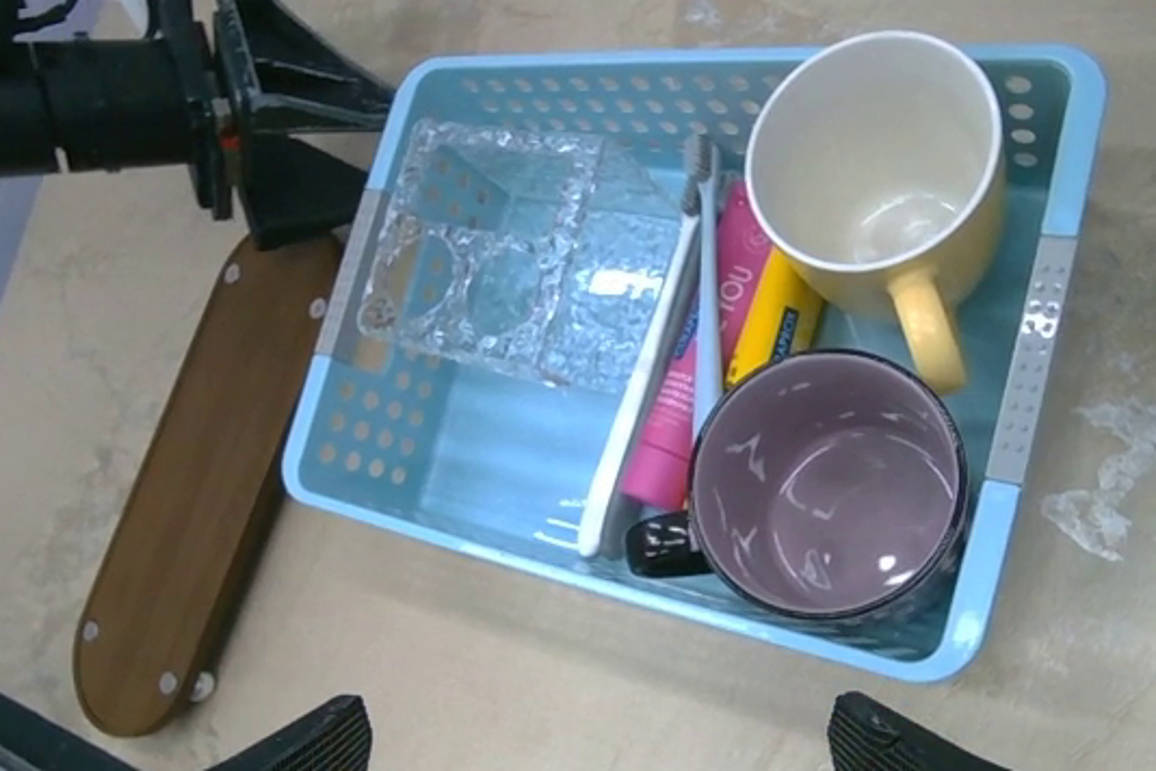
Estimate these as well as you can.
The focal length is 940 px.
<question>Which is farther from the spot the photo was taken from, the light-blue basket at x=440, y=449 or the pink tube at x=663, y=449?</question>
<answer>the light-blue basket</answer>
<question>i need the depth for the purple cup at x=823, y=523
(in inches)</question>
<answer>13.3in</answer>
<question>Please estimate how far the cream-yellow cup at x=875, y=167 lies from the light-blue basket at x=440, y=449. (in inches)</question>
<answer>9.7in</answer>
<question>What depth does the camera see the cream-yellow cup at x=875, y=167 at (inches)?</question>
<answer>14.4in</answer>
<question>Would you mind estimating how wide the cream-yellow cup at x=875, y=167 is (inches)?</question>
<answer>3.4in</answer>
